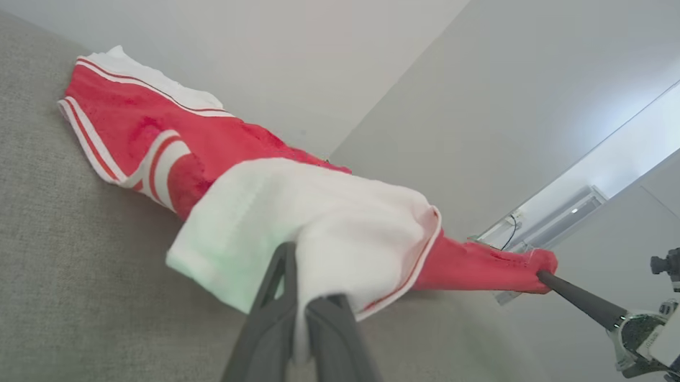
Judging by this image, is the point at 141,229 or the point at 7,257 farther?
the point at 141,229

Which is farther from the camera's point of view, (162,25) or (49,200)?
(162,25)

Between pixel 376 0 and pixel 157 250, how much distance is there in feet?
1.860

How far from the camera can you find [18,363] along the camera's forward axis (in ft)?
0.416

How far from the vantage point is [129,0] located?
1.416 feet

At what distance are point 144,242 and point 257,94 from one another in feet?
1.585

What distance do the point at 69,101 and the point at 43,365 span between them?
0.598 ft

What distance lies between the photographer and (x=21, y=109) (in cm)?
20.2

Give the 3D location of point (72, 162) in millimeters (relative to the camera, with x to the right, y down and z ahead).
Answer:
(-165, -18, 200)

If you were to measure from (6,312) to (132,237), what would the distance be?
0.229 ft

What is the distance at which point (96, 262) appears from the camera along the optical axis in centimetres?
17.2

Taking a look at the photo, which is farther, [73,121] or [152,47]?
[152,47]

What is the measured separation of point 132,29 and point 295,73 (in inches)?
10.77

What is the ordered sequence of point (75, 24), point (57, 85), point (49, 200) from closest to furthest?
point (49, 200) → point (57, 85) → point (75, 24)

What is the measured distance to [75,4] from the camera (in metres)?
0.406

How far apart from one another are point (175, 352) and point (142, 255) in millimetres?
58

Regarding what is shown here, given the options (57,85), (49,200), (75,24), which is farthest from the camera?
(75,24)

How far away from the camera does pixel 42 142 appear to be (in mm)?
195

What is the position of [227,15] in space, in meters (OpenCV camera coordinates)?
(-0.166, -0.260, 0.506)

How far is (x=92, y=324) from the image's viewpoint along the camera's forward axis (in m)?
0.155

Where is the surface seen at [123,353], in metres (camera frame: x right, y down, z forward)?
(-0.103, 0.078, 0.156)

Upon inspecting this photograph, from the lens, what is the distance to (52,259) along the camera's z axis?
15.9cm

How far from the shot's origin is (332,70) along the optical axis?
0.672 meters
